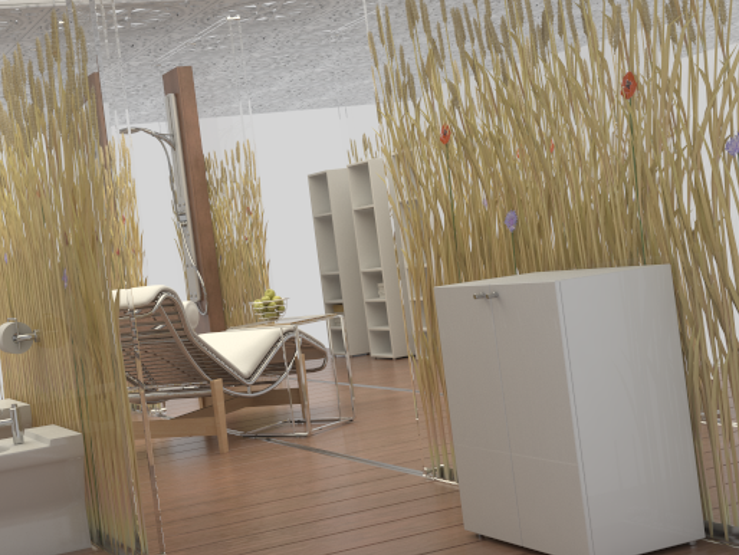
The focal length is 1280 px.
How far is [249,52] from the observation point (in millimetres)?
11948

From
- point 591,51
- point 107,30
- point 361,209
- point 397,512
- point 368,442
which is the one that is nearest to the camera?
point 591,51

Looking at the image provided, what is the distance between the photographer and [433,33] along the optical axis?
4.27m

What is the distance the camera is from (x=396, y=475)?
4838 mm

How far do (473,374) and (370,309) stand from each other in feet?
19.9

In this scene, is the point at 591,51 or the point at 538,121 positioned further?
the point at 538,121

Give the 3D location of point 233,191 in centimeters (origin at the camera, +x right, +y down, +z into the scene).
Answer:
(-100, -63, 932)

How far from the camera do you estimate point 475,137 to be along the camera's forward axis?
4.13 m

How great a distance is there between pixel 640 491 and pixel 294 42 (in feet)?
29.4

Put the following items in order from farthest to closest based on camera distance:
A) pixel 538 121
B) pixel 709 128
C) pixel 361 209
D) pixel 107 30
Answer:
pixel 361 209, pixel 107 30, pixel 538 121, pixel 709 128

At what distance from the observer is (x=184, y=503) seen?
472cm

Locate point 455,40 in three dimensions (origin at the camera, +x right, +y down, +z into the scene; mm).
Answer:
(272, -762, 4156)

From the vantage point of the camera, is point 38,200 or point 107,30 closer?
point 38,200

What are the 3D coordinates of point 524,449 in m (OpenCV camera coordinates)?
(0.40, 0.45, 3.44)

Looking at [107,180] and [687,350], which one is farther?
[107,180]

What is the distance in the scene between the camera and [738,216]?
3.17m

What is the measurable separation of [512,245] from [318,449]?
1.96 meters

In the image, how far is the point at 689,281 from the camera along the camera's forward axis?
132 inches

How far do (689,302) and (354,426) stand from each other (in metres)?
3.09

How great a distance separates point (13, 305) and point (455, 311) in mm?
1981

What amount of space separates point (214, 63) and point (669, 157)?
6.40 meters

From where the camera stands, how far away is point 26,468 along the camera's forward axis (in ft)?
13.1

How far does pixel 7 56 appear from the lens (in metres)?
4.39
